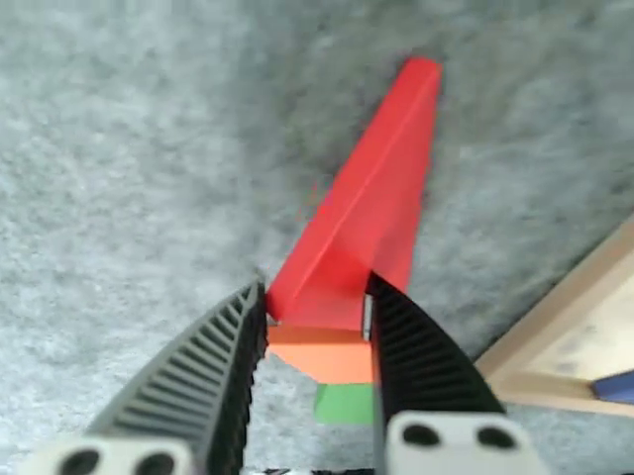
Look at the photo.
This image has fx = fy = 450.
Need to know the nearer one: the point at 383,339 or the tray seen at 555,341.
point at 383,339
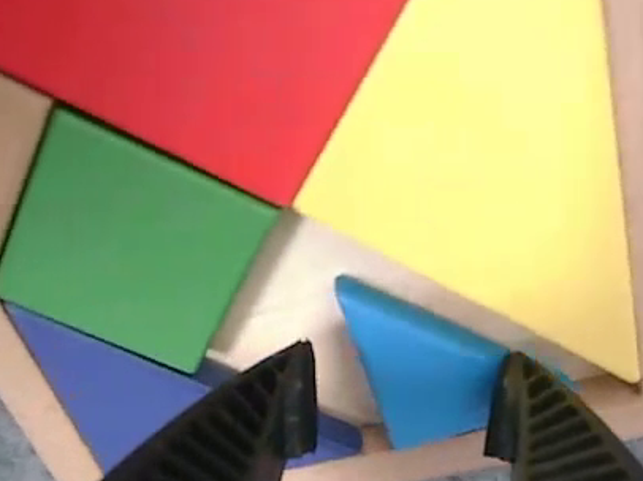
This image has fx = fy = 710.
Need to know the nearer one: the light-blue triangle seen at 429,367 or the point at 0,469.
light-blue triangle seen at 429,367
